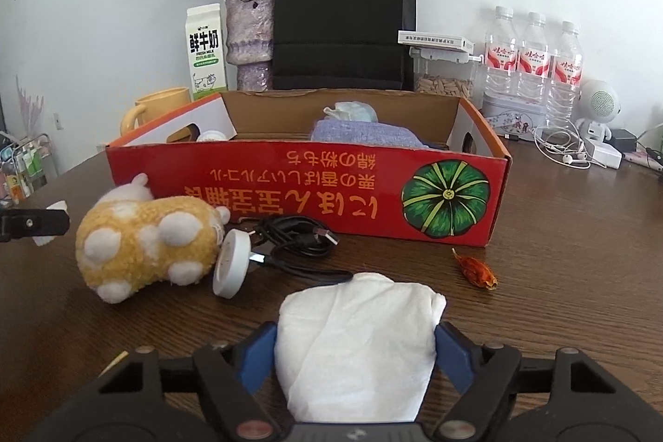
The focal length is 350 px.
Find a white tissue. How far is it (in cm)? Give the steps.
Position in the image: (355, 346)
Opposite edges: (276, 343), (434, 352)
Size in the image = √((434 − 276)² + (352 − 343)²) = 158 px
Physical size ≈ 6.1 cm
Distance from the camera = focal length × physical size / size in the image = 350 × 6.1 / 158 = 13.5 cm
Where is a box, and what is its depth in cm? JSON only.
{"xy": [443, 193], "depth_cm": 22.2}
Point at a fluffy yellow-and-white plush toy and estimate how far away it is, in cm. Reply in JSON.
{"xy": [133, 241], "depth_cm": 17.2}
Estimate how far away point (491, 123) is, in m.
0.494
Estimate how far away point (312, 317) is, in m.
0.136
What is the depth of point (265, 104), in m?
0.422
